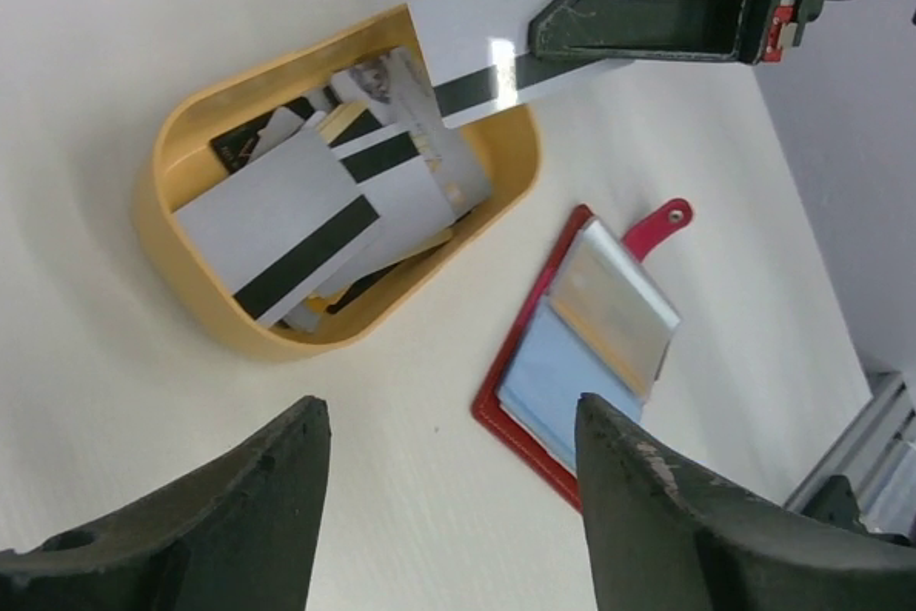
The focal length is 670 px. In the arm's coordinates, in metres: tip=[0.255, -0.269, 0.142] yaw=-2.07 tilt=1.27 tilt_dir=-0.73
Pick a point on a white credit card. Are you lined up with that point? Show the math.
White credit card: at (473, 13)
Going straight down, the gripper lands at: (243, 464)
Error right in the picture ≈ 0.040 m
Error up in the picture ≈ 0.164 m
Picture right, in the arm's axes = (cos(yaw), sin(yaw)) = (cos(-2.07), sin(-2.07)) = (-0.479, -0.878)
Picture up, in the arm's axes = (-sin(yaw), cos(yaw)) = (0.878, -0.479)
Move = error right × picture right + error up × picture up = 0.040 × (-0.479, -0.878) + 0.164 × (0.878, -0.479) = (0.125, -0.114) m
Target = tip + move = (0.255, -0.269) + (0.125, -0.114) = (0.380, -0.383) m
Length of the move = √(0.125² + (-0.114)²) = 0.169 m
Lined up (within 0.02 m)? 0.169 ≥ 0.02, so no
